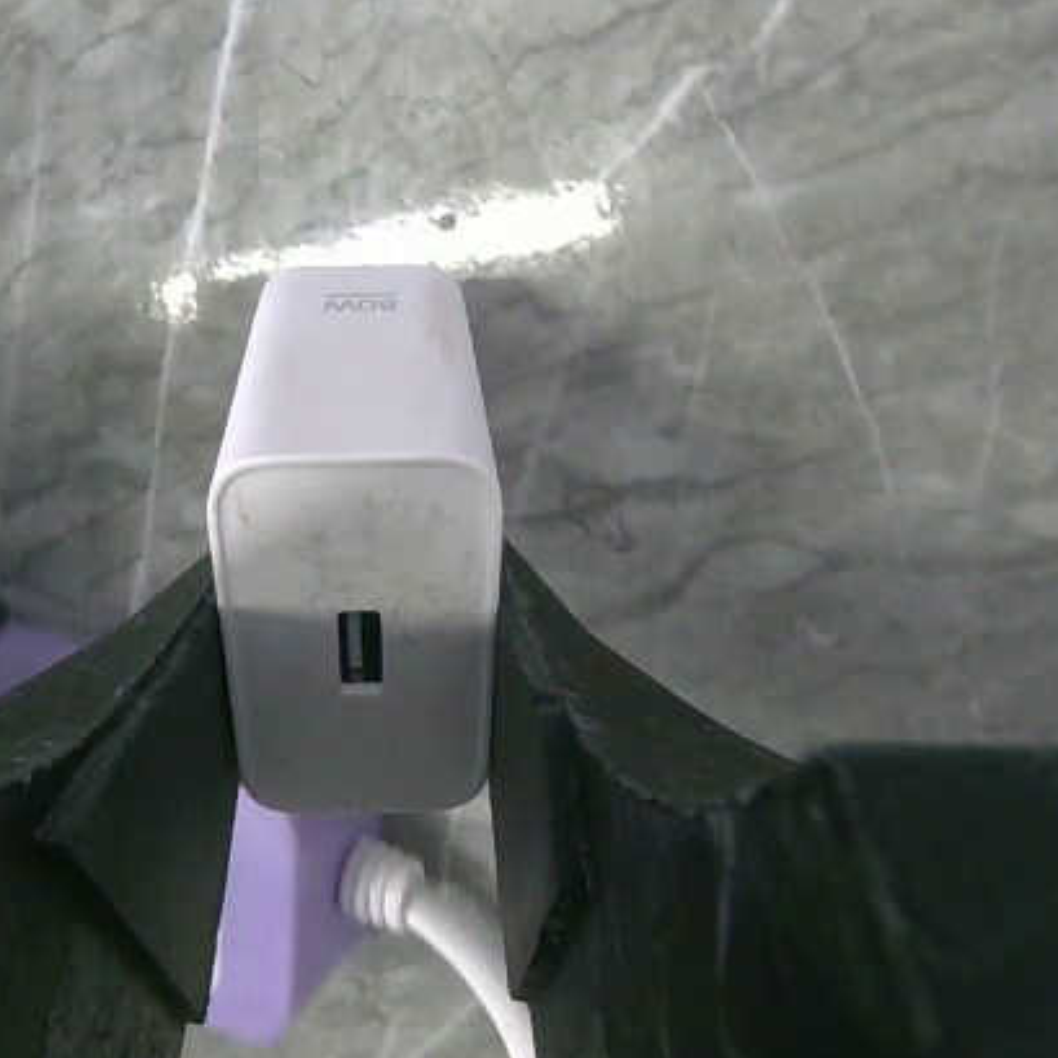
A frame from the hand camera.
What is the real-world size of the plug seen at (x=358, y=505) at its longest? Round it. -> 3 inches
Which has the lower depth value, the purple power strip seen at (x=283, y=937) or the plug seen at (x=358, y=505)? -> The plug
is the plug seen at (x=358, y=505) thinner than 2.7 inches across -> Yes
